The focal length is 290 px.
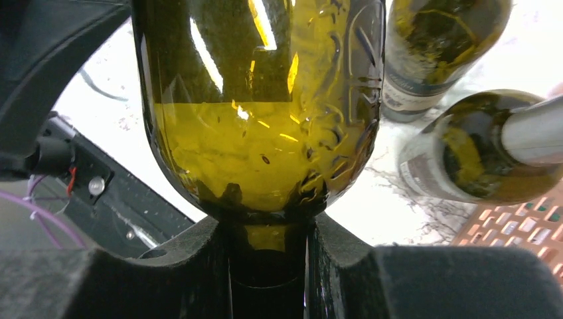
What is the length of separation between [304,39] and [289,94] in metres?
0.012

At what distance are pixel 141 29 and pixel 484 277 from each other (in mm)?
84

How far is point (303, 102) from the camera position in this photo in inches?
2.65

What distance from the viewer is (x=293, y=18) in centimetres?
6.2

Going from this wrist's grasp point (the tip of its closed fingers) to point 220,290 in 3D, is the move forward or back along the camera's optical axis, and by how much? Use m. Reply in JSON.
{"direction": "back", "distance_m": 0.055}

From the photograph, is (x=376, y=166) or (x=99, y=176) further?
(x=99, y=176)

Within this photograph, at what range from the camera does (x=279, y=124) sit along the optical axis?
69 millimetres

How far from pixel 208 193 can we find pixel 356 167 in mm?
42

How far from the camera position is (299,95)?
66 millimetres

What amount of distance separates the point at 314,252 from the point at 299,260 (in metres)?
0.015

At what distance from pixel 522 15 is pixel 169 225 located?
543 millimetres

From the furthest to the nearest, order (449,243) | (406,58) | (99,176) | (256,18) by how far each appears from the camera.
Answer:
1. (99,176)
2. (449,243)
3. (406,58)
4. (256,18)

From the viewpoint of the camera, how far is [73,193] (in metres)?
0.482

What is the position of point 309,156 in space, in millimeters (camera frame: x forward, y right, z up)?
(73, 7, 1)

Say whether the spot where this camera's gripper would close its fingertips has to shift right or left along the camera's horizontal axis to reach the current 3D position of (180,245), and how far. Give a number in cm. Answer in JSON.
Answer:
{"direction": "left", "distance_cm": 2.3}

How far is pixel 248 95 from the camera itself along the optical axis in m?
0.066

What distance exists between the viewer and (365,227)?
0.368 m

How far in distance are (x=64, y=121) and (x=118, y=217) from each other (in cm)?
20.7

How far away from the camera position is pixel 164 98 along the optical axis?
0.231 feet

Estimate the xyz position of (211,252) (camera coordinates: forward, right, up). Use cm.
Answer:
(8.3, -2.1, -2.6)

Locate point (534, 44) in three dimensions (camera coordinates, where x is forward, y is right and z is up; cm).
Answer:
(33.9, 29.8, 13.9)

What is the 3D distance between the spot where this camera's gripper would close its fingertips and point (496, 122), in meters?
0.128

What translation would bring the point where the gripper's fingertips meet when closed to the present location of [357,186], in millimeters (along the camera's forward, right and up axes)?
(225, 102, -14)

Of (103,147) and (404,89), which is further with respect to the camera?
(103,147)

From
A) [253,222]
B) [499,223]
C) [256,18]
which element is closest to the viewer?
[256,18]

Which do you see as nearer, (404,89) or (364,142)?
(364,142)

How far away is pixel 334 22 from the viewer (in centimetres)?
6.3
